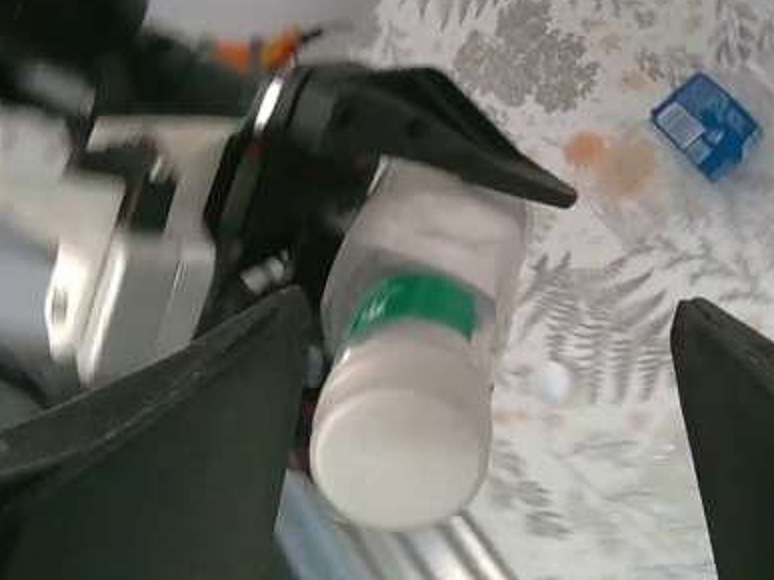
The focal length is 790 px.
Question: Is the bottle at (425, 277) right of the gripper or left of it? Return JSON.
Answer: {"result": "left"}

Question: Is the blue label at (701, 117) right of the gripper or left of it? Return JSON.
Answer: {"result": "right"}

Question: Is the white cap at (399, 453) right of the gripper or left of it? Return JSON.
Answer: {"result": "left"}

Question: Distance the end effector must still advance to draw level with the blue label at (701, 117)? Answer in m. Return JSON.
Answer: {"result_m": 0.287}

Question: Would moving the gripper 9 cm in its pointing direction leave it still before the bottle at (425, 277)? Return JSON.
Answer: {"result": false}

